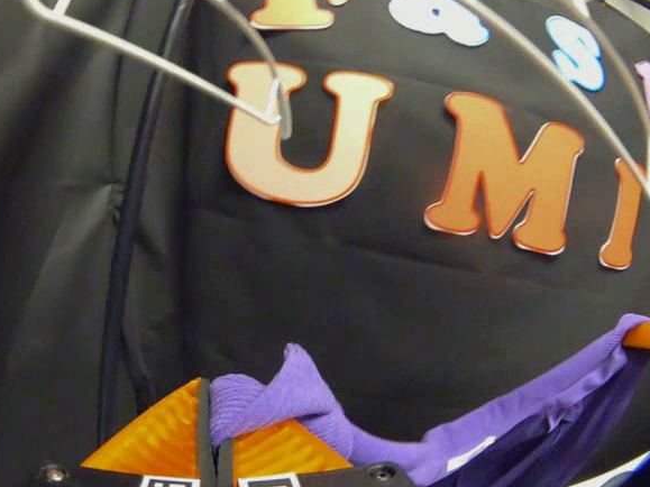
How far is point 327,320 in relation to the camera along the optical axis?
2.397 feet

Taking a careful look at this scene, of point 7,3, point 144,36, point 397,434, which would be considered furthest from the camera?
point 397,434

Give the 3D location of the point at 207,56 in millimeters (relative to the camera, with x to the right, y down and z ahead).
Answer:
(-219, -440, 619)

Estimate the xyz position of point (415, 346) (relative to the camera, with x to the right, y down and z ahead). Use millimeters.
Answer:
(204, 243, 723)

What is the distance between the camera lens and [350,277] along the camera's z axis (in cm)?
71.3

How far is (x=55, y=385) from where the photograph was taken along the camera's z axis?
482 millimetres

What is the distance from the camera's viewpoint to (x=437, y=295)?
27.77 inches

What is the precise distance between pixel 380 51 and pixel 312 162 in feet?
0.959

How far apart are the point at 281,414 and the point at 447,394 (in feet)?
2.532

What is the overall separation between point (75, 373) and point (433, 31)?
1070mm

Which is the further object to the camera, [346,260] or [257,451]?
[346,260]

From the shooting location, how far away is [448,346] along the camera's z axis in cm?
72.0

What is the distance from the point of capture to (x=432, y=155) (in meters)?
0.653

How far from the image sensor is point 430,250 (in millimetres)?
692

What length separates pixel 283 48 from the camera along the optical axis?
628mm

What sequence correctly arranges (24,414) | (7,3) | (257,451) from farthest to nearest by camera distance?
1. (24,414)
2. (7,3)
3. (257,451)

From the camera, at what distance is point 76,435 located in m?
0.535

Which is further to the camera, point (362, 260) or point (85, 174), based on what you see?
point (362, 260)

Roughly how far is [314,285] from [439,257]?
258 millimetres

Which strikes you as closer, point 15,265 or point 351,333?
point 15,265

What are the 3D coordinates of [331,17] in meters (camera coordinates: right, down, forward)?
(0.051, -0.511, 0.600)

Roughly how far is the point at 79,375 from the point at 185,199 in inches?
19.54
